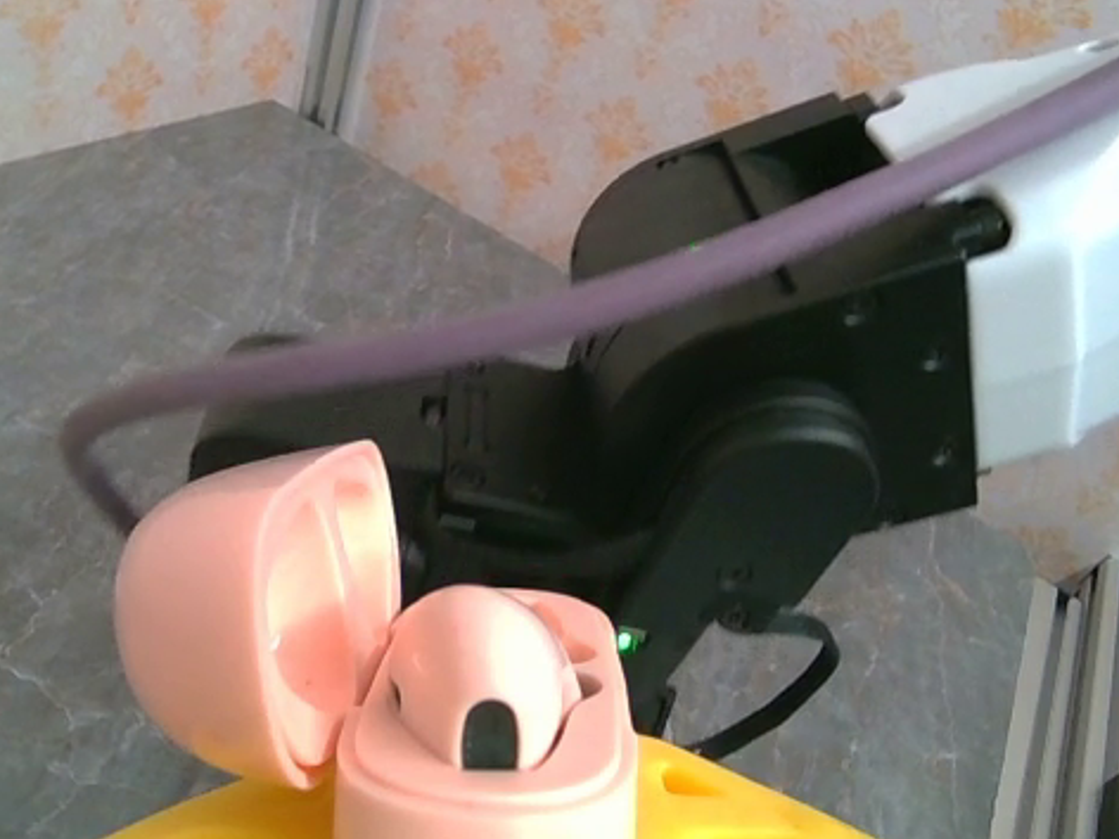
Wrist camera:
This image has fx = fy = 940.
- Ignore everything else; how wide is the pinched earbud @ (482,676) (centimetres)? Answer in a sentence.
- Width-wise, the pinched earbud @ (482,676) comes in at 1.3 centimeters.
